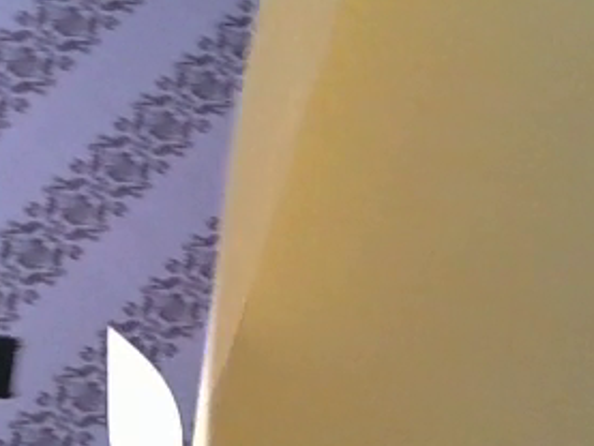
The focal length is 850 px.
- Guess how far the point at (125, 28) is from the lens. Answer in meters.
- 0.822 m.
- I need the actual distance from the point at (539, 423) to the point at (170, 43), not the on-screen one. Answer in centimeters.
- Looks like 73.3 cm.
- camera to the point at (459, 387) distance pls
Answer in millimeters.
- 156 mm or so.
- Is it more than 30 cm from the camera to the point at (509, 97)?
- no
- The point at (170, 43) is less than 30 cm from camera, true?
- no
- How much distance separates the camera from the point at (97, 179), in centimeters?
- Roughly 80.2 cm.
